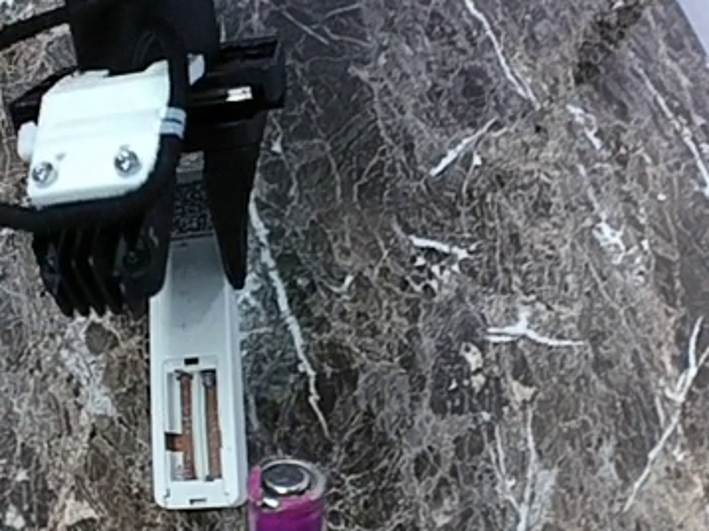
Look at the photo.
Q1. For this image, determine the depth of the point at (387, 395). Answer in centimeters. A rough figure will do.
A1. I'd estimate 35 cm.

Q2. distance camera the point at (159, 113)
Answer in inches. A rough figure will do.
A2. Maybe 7 in.

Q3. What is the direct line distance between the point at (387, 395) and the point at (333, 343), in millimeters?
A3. About 39 mm, straight-line.

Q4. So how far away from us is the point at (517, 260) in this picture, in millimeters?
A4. About 423 mm.

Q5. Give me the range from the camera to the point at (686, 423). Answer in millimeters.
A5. Its depth is about 410 mm.

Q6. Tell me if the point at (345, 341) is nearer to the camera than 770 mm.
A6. yes

